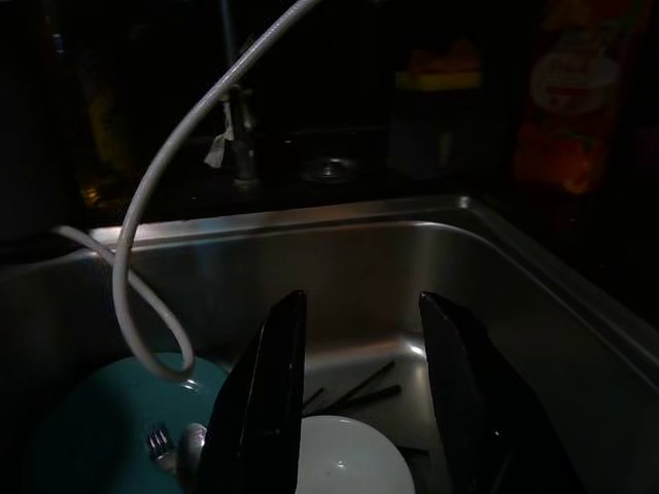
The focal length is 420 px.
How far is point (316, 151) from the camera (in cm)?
52.4
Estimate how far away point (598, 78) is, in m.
0.388
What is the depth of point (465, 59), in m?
0.450
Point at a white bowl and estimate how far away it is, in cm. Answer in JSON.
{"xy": [346, 457], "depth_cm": 38.1}
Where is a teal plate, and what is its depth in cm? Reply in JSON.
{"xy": [88, 448], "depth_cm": 40.2}
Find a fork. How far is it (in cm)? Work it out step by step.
Location: (161, 447)
Edge pixels: (149, 452), (174, 447)
Apparent size = sqrt((174 - 149)^2 + (452 - 447)^2) = 25 px
Actual size ≈ 2.4 cm
Depth = focal length * actual size / apparent size = 420 * 2.4 / 25 = 40.3 cm
